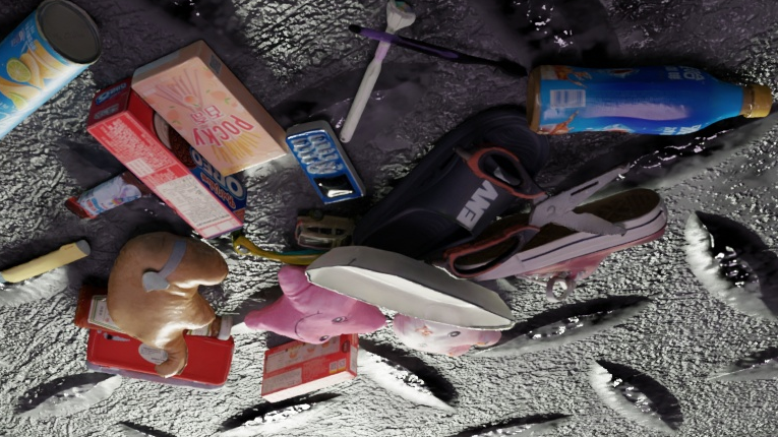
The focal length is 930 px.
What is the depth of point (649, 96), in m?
0.844
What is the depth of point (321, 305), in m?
1.144
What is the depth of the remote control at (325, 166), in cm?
100.3
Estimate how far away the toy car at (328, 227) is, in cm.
109.3
